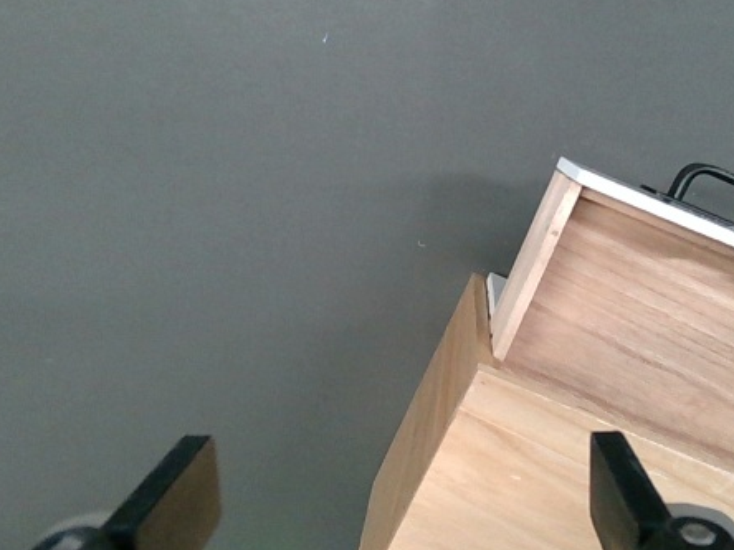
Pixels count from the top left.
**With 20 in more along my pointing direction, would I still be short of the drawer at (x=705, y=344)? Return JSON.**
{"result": false}

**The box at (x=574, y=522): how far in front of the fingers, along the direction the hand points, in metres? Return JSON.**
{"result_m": 0.26}

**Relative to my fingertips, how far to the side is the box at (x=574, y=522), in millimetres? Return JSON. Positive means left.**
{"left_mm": -97}

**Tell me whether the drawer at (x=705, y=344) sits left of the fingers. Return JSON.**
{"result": false}

